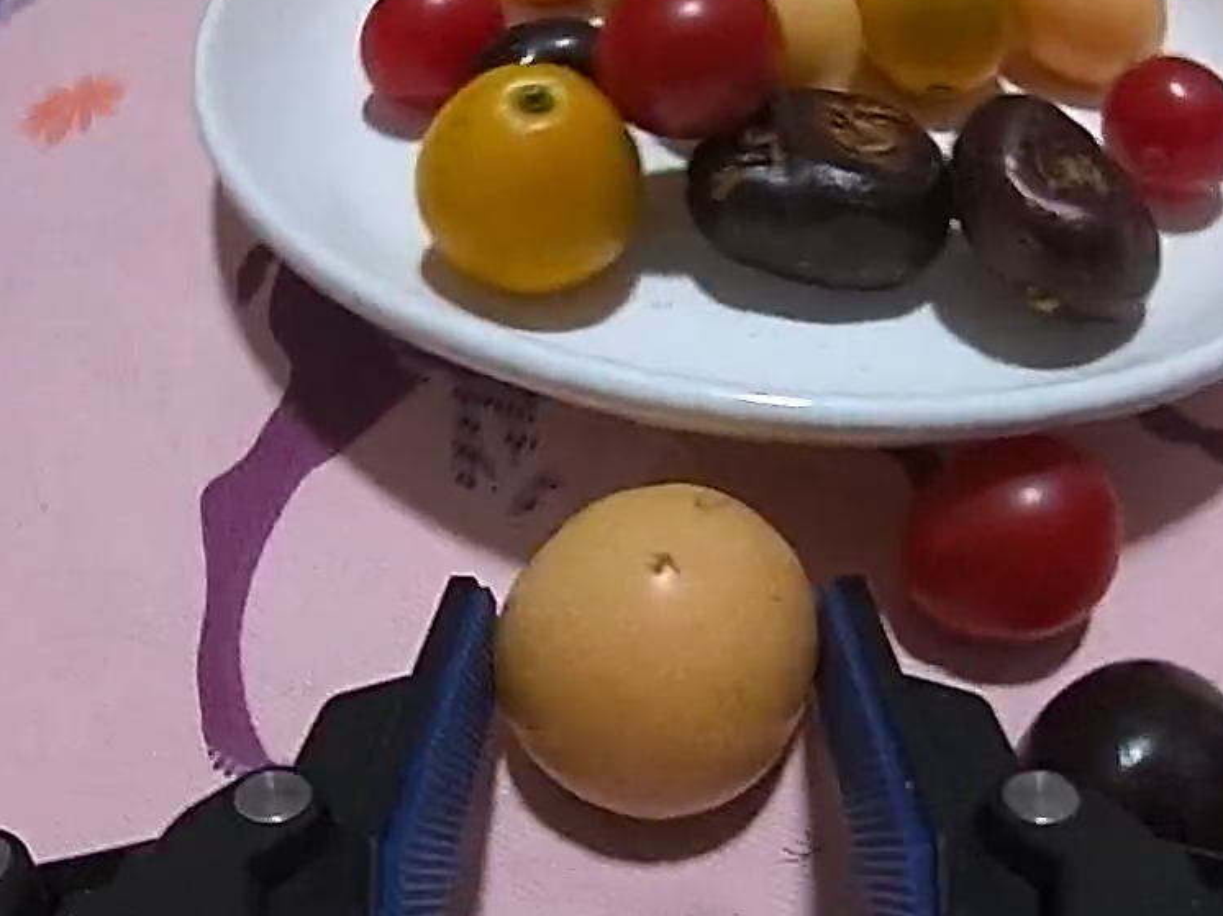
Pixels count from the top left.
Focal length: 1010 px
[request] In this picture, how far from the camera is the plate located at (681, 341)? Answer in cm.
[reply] About 16.4 cm.
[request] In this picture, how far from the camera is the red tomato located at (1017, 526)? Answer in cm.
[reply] About 12.3 cm.
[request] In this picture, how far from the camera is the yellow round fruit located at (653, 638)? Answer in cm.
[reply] About 10.5 cm.
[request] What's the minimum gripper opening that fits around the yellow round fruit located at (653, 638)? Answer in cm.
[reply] About 3.7 cm.
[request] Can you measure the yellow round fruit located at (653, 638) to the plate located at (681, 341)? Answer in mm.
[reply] About 67 mm.
